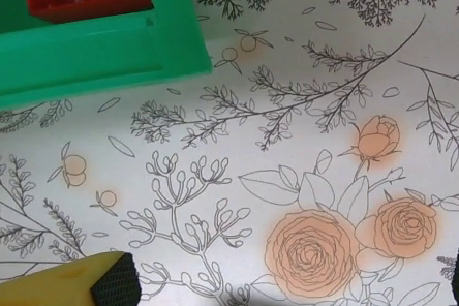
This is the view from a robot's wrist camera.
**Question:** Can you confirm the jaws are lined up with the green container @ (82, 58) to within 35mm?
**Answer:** Nope

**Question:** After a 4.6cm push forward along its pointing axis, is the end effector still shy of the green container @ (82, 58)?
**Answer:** Yep

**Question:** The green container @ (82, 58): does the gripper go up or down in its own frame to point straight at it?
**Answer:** Up

